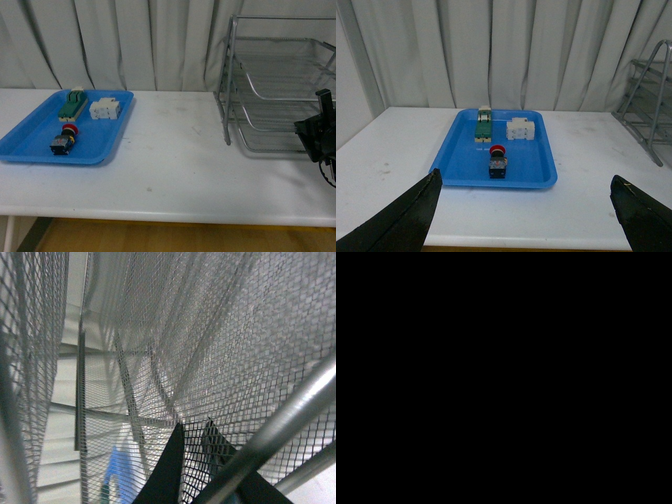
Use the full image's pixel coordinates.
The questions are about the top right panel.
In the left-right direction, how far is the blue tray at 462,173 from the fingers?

From here, 10.4 centimetres to the left.

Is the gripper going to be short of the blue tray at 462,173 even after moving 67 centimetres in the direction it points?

nope

